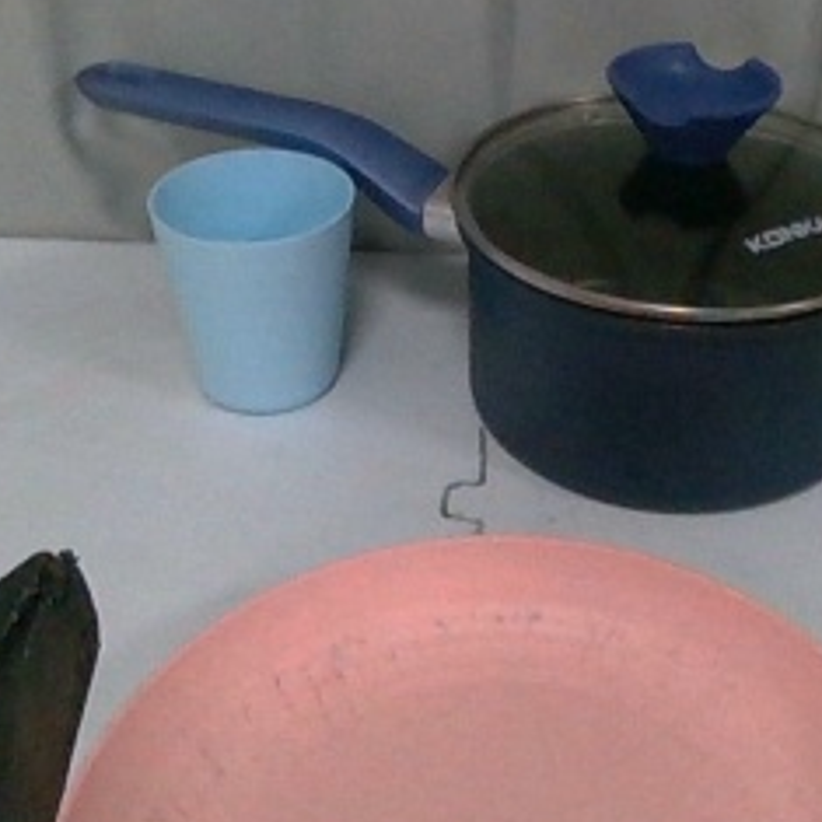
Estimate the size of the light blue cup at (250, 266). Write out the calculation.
Actual size ≈ 10.4 cm
Edges: (250, 148), (250, 411)
Size in pixels = 411 − 148 = 263 px
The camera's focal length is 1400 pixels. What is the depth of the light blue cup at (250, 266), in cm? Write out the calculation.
Distance from the camera = focal length × actual size ÷ size in pixels = 1400 × 10.4 ÷ 263 = 55.4 cm
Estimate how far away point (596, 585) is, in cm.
44.2
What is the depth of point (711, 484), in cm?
49.8
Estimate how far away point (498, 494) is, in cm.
51.7
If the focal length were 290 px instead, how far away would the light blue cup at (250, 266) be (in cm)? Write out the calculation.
Distance from the camera = focal length × actual size ÷ size in pixels = 290 × 10.4 ÷ 263 = 11.5 cm
